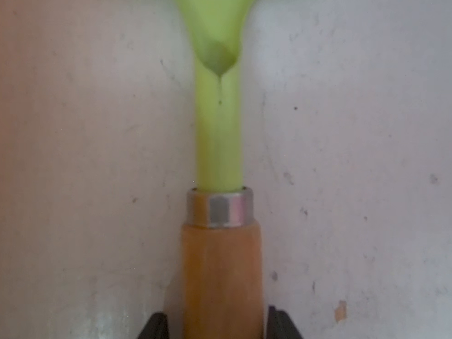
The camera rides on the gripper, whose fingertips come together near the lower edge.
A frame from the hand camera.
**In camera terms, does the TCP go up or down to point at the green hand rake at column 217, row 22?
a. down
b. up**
b

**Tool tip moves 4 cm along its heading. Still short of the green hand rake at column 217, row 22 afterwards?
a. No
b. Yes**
a

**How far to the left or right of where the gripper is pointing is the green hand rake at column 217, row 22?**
left by 0.2 cm

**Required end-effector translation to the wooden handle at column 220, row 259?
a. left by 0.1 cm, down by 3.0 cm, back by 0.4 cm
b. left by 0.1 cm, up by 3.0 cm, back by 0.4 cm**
b

